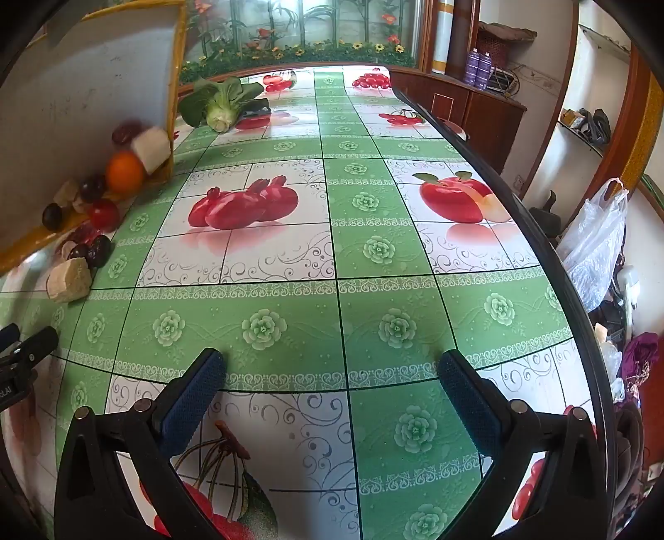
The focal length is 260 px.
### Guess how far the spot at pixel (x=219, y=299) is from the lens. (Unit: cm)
13.2 cm

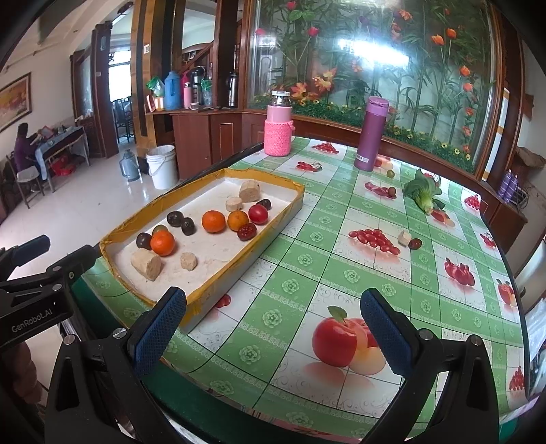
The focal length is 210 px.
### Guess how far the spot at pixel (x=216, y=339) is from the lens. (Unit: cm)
18.6 cm

